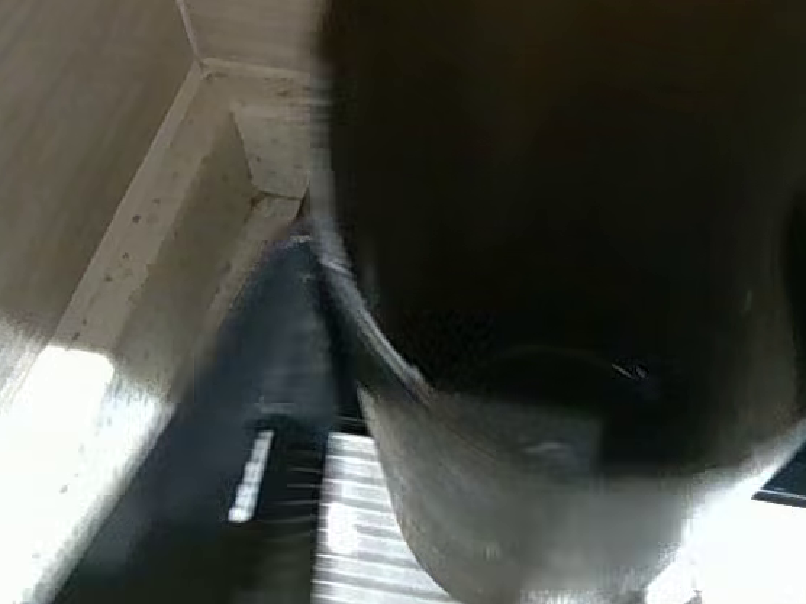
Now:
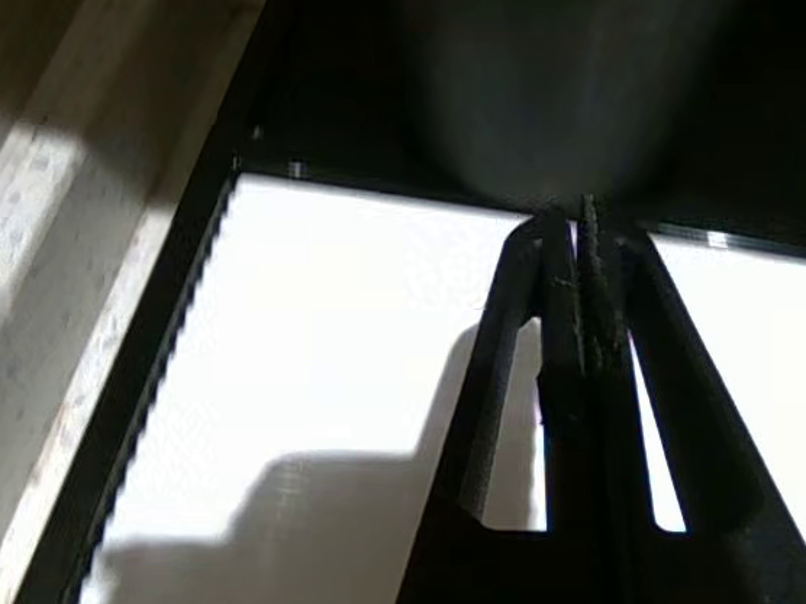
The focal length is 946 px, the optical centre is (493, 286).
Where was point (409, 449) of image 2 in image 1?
out of view
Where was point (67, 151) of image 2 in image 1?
[97, 369]
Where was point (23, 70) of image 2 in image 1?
[56, 295]
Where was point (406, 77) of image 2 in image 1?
hidden
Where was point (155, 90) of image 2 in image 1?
[180, 294]
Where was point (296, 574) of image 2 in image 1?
out of view
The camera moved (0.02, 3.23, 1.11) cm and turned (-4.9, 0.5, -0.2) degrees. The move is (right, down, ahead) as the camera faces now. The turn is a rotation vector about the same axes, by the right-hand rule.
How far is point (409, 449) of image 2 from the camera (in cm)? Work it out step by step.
In image 1: out of view, so can't triangulate
Estimated depth ≈ 16.1 cm
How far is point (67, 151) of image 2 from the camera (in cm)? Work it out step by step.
In image 1: (97, 369)
Lens distortion: small
Without the rotation = (97, 369) rotated by (4.9, -0.5, 0.2) degrees = (89, 287)
Shift in y = 287 − 151 = 136 px
Pixels from centre = 287 − 286 = 1 px
Depth = (focal length × move down − pixels from centre × move ahead) / shift = (946 × 3.23 − 1 × 1.11) / 136 = (3055.58 − 1.11) / 136 = 3054.47 / 136 = 22.5 cm
